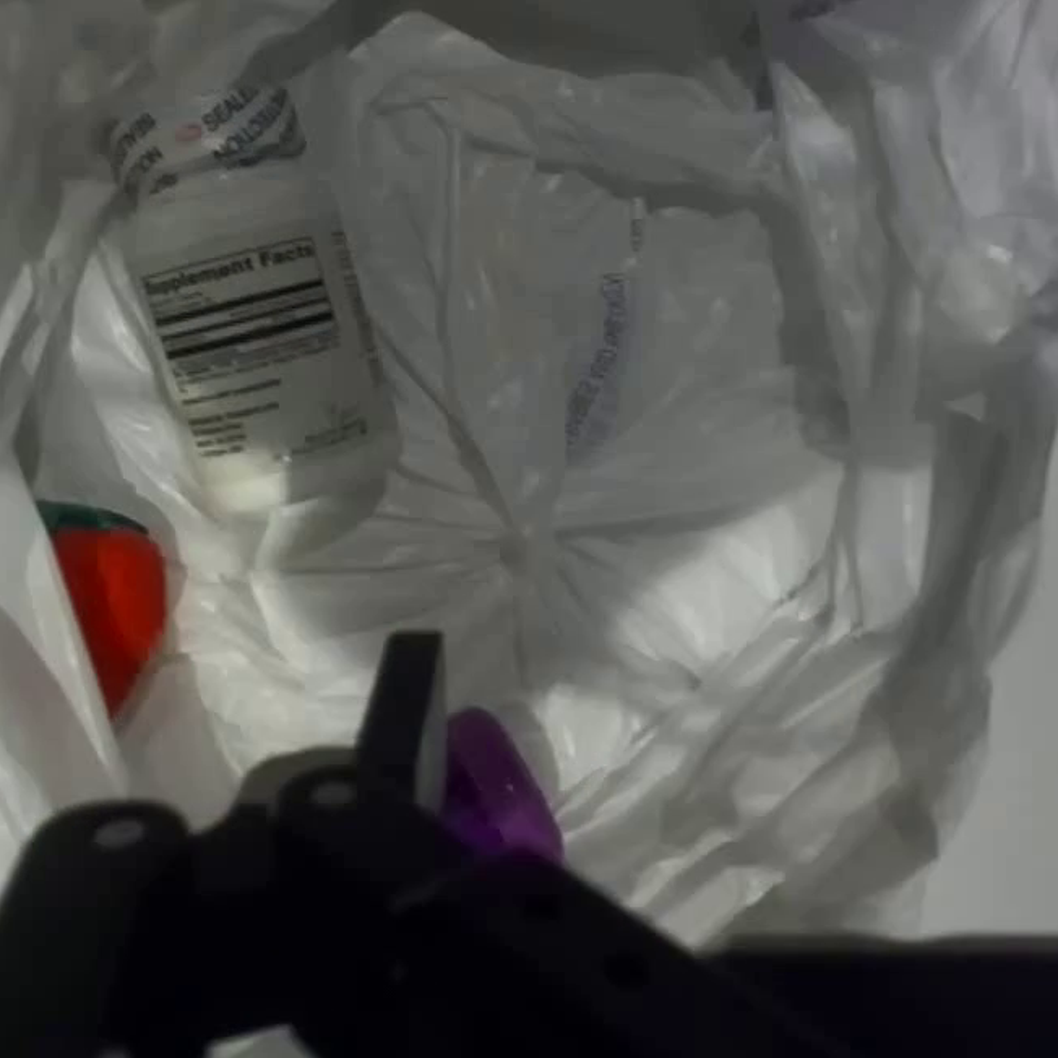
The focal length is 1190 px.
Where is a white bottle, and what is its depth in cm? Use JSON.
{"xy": [232, 242], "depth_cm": 23.6}
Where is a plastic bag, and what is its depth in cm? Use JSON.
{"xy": [752, 182], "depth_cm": 30.5}
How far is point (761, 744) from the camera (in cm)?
31.5
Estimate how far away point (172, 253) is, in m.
0.238
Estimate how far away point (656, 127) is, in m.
0.296
